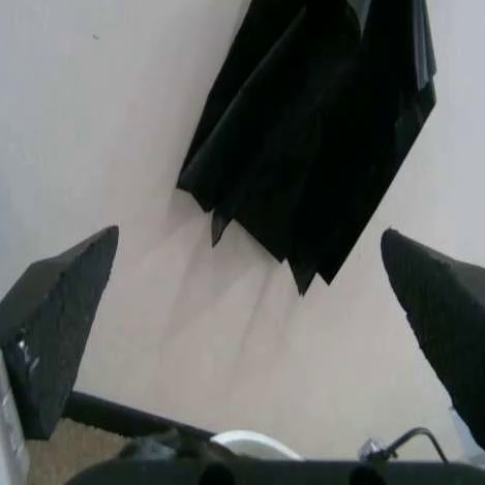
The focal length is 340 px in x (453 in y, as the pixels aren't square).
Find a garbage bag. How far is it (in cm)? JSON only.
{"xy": [321, 99], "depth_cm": 44.5}
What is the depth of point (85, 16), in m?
0.441
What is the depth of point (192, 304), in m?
0.613
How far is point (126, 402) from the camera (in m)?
0.672
